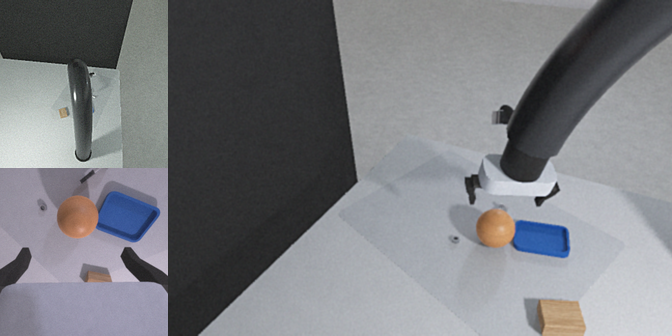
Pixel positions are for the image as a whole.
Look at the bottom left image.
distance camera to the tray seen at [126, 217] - 19 cm
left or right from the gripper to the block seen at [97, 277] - right
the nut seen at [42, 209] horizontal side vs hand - left
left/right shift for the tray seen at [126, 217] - 10 cm to the right
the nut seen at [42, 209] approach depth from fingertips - 12 cm
